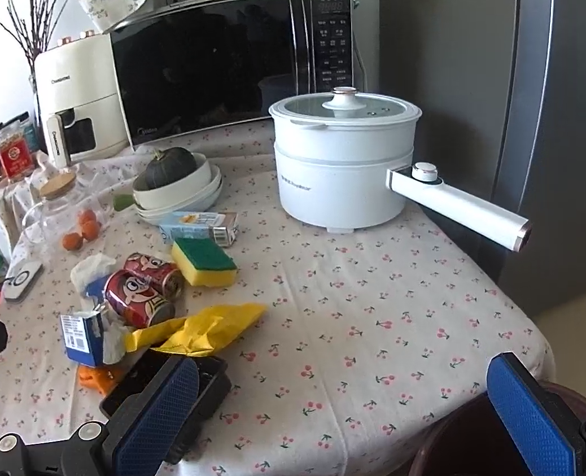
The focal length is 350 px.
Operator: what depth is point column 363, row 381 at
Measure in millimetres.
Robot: About 308 millimetres.
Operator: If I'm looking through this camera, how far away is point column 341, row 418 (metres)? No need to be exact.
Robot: Somewhere near 0.28 metres.
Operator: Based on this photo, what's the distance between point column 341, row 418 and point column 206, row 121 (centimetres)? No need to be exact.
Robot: ~57 centimetres
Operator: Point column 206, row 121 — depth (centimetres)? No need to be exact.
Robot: 63 centimetres or so.
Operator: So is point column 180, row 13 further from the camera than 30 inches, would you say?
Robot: Nope
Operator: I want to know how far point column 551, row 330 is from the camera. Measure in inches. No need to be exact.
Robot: 25 inches.
